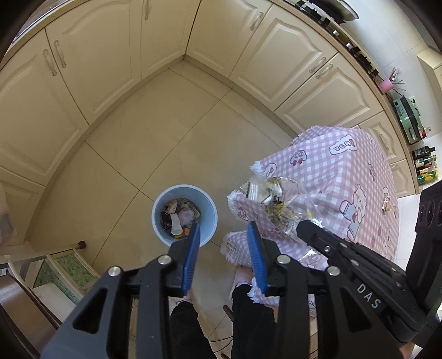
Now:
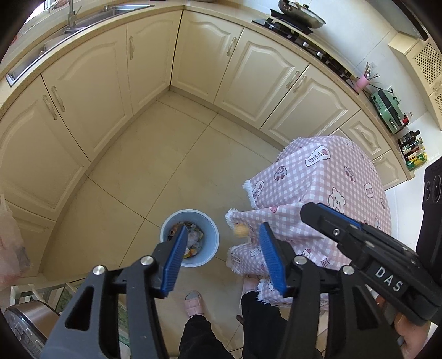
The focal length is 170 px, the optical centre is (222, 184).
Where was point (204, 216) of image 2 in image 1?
[204, 194]
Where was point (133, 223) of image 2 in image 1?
[126, 194]
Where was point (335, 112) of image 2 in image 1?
[356, 108]
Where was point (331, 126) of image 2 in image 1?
[351, 121]
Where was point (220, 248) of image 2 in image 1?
[217, 232]
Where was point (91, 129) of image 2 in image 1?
[92, 90]
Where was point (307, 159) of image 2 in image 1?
[332, 147]
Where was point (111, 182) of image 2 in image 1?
[108, 148]
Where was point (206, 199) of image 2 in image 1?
[208, 177]
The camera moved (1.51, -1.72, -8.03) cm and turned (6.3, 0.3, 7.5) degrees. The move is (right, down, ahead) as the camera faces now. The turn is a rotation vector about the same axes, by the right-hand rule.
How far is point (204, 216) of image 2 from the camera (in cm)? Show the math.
In image 1: (204, 194)
Lens distortion: small
Without the rotation = (204, 194) rotated by (-6.3, -0.3, -7.5) degrees = (206, 215)
Shift in x = 206 - 204 = 2 px, too small to triangulate
Depth by eye ~ 71.1 cm
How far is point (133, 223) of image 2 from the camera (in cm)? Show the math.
In image 1: (126, 194)
Lens distortion: too large to triangulate
Depth by eye ~ 83.3 cm
